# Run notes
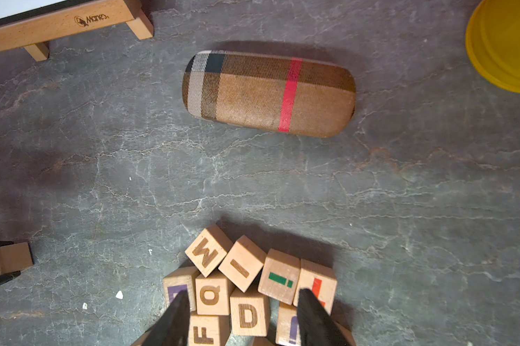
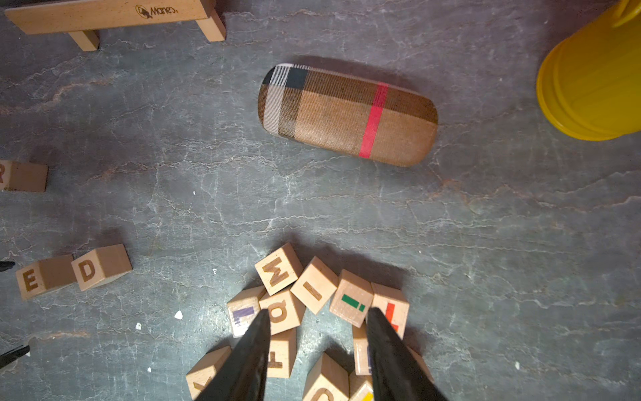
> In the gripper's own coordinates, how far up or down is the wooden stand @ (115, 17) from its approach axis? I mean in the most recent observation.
Up by 5.2 inches.
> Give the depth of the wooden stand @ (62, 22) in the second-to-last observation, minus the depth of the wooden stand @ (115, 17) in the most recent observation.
1.4 inches.
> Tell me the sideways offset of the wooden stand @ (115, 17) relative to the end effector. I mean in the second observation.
Left by 7.4 inches.
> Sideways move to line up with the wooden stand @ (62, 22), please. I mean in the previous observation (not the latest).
Left by 7.3 inches.
